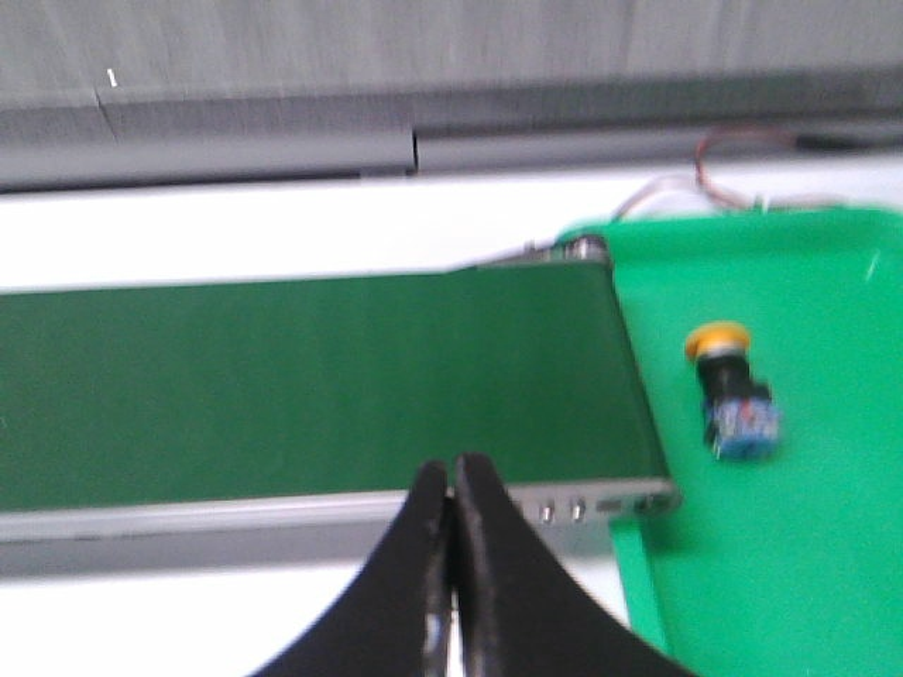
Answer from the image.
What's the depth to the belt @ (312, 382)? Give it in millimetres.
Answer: The belt @ (312, 382) sits about 349 millimetres away.
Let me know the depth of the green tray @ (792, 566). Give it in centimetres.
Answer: That's 34.3 centimetres.
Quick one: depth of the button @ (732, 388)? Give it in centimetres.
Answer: Depth: 38.0 centimetres.
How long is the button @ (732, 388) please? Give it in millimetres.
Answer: Around 80 millimetres, longest side.
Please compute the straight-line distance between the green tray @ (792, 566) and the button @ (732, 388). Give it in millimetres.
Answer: The distance is about 92 millimetres.
